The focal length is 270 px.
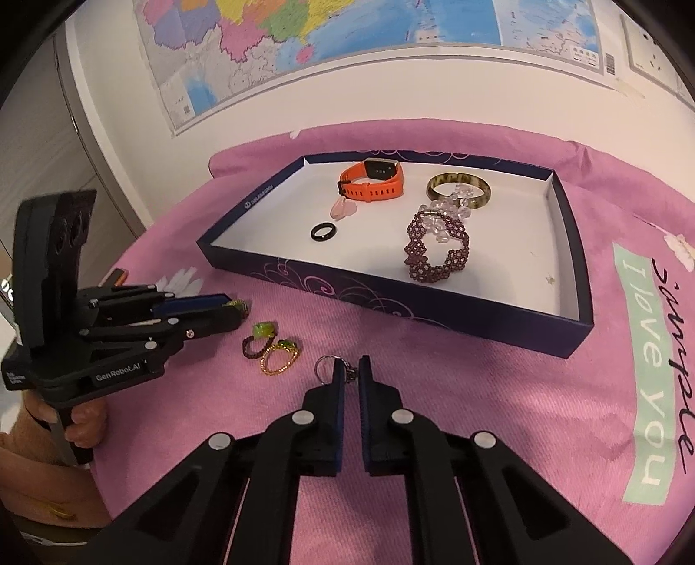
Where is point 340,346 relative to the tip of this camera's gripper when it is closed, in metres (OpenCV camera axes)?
(-0.006, -0.011, 0.020)

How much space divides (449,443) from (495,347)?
0.250 feet

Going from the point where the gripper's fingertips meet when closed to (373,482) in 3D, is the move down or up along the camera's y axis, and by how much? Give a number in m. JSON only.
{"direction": "down", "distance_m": 0.044}

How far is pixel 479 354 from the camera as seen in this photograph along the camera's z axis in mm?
125

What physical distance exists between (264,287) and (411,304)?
0.381 ft

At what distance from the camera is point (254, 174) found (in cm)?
42.3

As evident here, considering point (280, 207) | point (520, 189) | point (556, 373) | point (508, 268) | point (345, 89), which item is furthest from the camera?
point (345, 89)

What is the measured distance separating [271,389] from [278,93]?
46.4 centimetres

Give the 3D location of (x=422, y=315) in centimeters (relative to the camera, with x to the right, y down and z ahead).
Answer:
(4.0, 0.8, 14.0)

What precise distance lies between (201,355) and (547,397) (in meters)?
0.216

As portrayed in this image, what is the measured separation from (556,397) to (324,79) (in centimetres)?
45.6

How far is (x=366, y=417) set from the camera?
0.260 feet

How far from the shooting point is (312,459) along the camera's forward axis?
0.205 ft

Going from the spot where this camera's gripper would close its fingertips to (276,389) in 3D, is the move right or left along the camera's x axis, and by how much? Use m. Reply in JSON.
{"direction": "left", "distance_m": 0.042}

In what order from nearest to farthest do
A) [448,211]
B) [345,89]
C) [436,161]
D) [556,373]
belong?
[556,373] < [448,211] < [436,161] < [345,89]

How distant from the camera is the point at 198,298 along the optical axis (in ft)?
0.560

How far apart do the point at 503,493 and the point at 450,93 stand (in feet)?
1.253

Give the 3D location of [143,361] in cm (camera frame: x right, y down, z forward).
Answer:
(-10.6, 3.1, 10.5)

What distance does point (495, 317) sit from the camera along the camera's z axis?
0.113 meters

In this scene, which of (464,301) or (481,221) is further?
(481,221)

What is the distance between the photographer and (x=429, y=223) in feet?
0.598

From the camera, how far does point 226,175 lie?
1.565 ft

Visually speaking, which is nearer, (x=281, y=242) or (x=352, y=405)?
(x=352, y=405)

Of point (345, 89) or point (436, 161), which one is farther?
point (345, 89)

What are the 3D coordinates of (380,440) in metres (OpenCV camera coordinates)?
(0.009, 0.040, 0.069)

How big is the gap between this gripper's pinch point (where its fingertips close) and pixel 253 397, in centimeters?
6.0

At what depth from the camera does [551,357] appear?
0.110 meters
